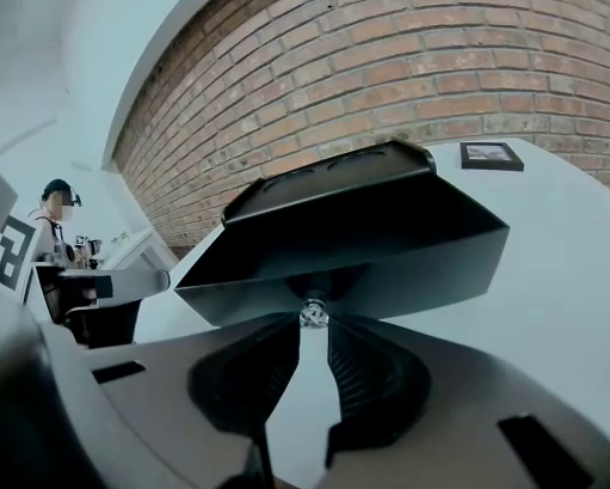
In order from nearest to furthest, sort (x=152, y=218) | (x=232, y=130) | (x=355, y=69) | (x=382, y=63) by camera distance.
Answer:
1. (x=382, y=63)
2. (x=355, y=69)
3. (x=232, y=130)
4. (x=152, y=218)

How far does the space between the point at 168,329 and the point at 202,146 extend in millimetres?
739

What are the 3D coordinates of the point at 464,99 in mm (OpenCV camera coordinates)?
(393, -351, 260)

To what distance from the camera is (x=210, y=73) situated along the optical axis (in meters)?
0.434

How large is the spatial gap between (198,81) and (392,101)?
2.235 feet

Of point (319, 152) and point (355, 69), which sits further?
point (319, 152)

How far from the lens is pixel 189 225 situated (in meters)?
1.110

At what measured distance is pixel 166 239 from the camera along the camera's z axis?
1.464 metres

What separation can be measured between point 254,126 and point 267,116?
0.206ft

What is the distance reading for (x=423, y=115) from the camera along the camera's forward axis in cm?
33.4

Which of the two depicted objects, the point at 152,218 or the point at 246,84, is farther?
the point at 152,218

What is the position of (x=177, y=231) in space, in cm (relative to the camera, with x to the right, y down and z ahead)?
(-99.3, -8.4, 125.0)

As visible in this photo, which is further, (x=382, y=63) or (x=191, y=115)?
(x=191, y=115)

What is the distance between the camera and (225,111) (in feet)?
1.707

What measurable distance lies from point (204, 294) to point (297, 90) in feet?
1.802

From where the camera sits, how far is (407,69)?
276mm

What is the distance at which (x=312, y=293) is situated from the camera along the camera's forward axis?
0.414 ft

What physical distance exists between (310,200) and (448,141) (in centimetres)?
47.0

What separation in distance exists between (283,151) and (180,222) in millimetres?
1012

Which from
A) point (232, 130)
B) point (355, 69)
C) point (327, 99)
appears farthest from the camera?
point (232, 130)

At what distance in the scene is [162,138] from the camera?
2.304ft

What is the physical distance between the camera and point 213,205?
0.874 metres

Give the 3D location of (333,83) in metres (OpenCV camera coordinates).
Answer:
(0.069, -0.425, 0.364)
